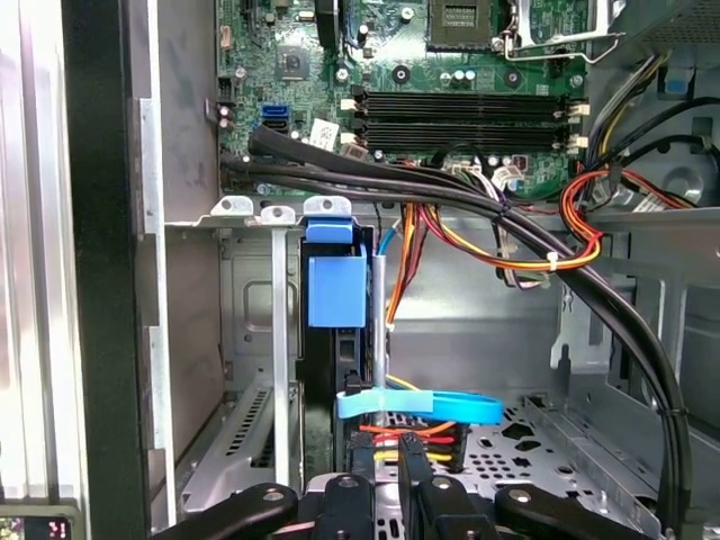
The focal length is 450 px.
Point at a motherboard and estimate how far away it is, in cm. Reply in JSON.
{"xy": [390, 81], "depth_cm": 29.2}
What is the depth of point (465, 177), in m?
0.27
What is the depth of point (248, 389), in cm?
30.9
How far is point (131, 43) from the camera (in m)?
0.14
